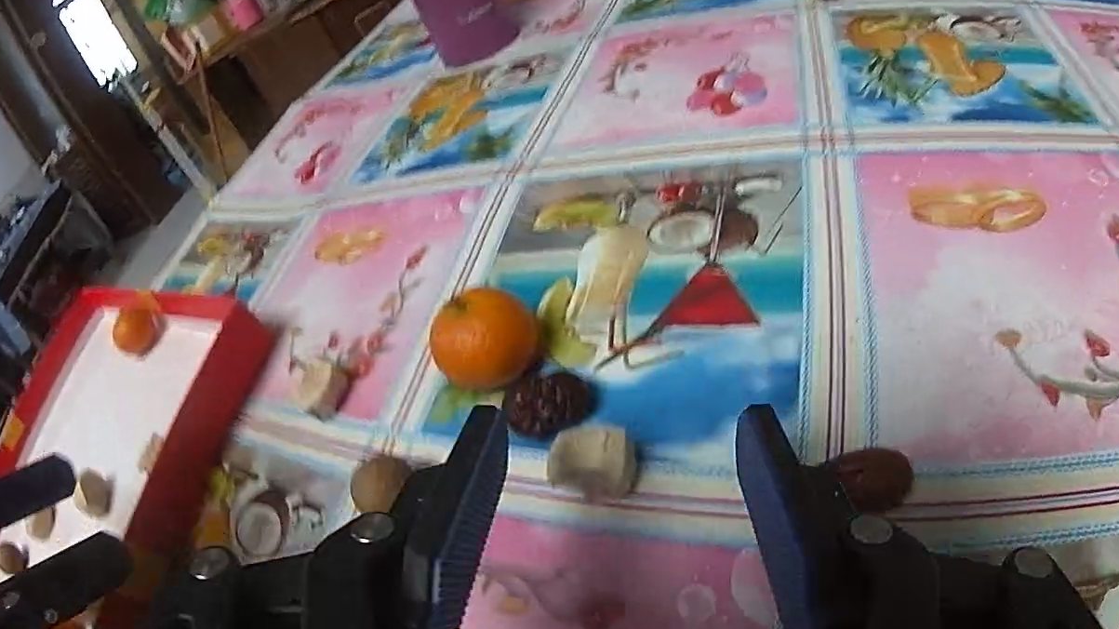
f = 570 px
Which of the reddish-brown date or the pale fruit chunk would come nearer the other if slid leftward in the camera's view? -> the reddish-brown date
A pointer held at the reddish-brown date should indicate the small round brown fruit @ (x=381, y=480). Which way in the image does it aim horizontally, left or right? -> left
If a vertical line swept across the image from left to right, which would it hit last: the small round brown fruit @ (x=381, y=480) or the pale fruit chunk? -> the pale fruit chunk
Scrolling through this picture from its upper end, which of the pale fruit chunk or the orange @ (x=484, y=336) do you come across first? -> the orange
